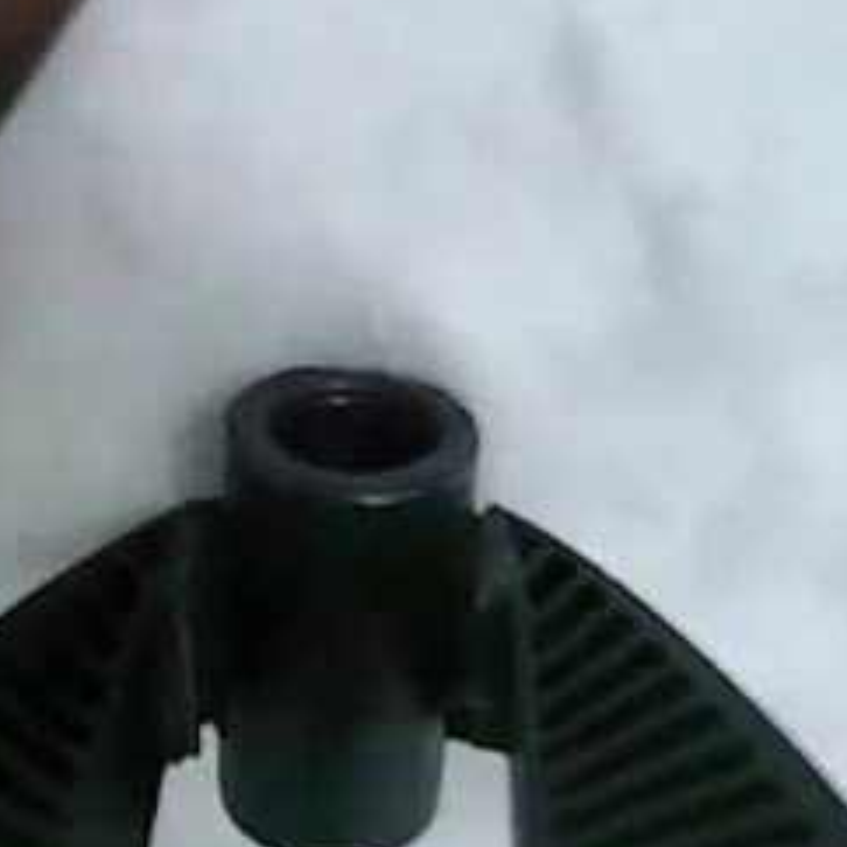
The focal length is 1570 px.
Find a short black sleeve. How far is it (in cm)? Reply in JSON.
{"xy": [341, 614], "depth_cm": 11.7}
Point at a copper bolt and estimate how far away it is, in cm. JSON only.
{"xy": [1, 19], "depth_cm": 10.2}
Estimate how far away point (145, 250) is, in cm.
11.9
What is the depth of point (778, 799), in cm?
9.6
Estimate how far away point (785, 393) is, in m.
0.123
